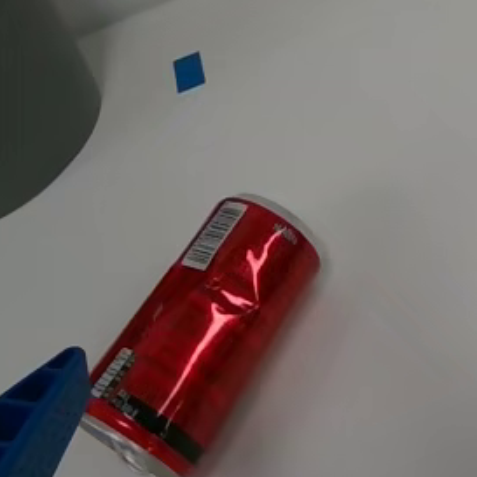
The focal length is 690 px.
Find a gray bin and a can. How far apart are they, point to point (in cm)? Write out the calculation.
Gray bin: pixel (4, 96), depth ≈ 36.2 cm
Can: pixel (186, 360), depth ≈ 24.1 cm
Offset across the image ≈ 16.2 cm
Depth offset = 36.2 - 24.1 = 12.1 cm
Straight-line distance = √(offset across the image² + depth offset²) = √(16.2² + 12.1²) = 20.2 cm
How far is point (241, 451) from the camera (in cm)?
26.2
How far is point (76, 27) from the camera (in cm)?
51.7
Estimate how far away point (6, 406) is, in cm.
12.2
